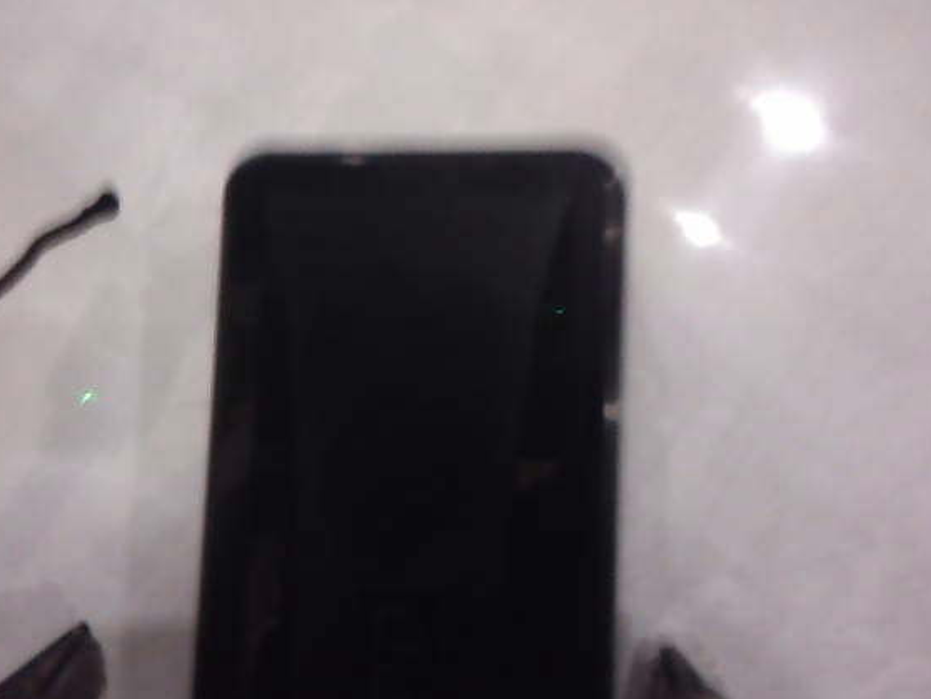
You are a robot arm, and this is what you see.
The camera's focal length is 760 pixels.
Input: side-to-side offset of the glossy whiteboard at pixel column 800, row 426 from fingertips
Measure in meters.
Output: Right: 0.059 m.
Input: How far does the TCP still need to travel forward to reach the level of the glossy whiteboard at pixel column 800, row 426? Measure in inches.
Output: Approx. 1.0 in.
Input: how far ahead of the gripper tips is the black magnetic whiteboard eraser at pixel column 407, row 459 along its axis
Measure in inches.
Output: Approx. 0.8 in.
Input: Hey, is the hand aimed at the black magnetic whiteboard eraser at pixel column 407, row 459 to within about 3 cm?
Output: Yes.
